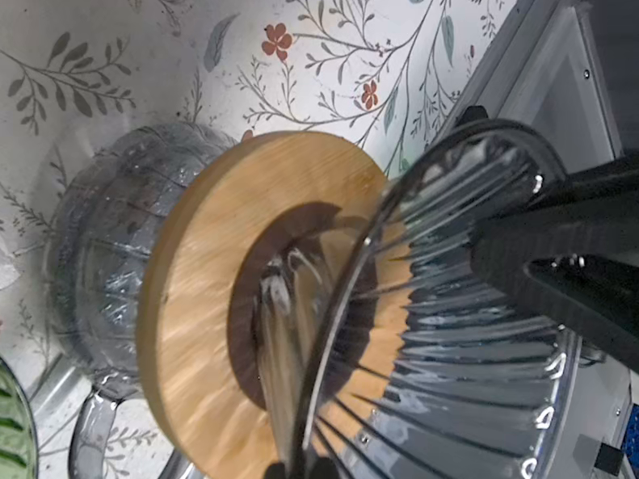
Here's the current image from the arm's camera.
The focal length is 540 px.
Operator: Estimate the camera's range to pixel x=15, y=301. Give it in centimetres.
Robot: approximately 20.7 cm
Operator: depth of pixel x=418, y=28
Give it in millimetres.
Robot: approximately 356 mm
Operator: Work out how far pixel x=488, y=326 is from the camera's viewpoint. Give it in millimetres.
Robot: approximately 176 mm
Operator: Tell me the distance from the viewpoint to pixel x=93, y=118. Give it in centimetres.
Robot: approximately 21.6 cm
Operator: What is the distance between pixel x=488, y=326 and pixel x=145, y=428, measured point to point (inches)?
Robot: approximately 6.5 in
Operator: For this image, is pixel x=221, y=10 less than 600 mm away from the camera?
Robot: yes
